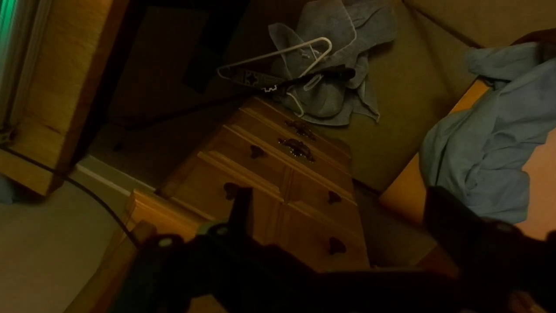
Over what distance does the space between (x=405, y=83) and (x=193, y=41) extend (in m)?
0.68

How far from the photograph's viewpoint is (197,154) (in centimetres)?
54.8

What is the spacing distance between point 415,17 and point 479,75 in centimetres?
39.9

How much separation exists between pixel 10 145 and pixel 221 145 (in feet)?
1.01

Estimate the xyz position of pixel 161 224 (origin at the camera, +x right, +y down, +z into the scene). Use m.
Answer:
(-0.143, 0.084, 0.395)

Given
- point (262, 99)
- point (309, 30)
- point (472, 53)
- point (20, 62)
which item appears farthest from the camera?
point (262, 99)

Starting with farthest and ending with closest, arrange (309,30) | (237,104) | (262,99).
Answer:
1. (237,104)
2. (262,99)
3. (309,30)

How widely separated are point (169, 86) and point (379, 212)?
873 mm

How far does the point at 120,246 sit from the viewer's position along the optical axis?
352mm

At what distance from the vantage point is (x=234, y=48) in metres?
1.00

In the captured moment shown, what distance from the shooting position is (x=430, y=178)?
657mm

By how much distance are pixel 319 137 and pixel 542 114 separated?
53.2cm

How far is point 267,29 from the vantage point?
96.9cm

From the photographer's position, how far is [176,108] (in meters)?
1.12

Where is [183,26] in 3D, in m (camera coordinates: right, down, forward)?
(-0.293, -0.402, 1.003)

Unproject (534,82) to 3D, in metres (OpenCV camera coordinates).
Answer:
(0.440, -0.128, 0.548)

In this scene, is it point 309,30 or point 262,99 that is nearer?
point 309,30

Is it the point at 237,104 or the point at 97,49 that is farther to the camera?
the point at 237,104

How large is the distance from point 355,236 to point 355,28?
54.8cm

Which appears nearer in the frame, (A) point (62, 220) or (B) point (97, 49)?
(B) point (97, 49)

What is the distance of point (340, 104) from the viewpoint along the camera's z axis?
37.85 inches

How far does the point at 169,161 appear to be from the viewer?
1210 mm

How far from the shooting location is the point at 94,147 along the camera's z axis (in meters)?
1.22
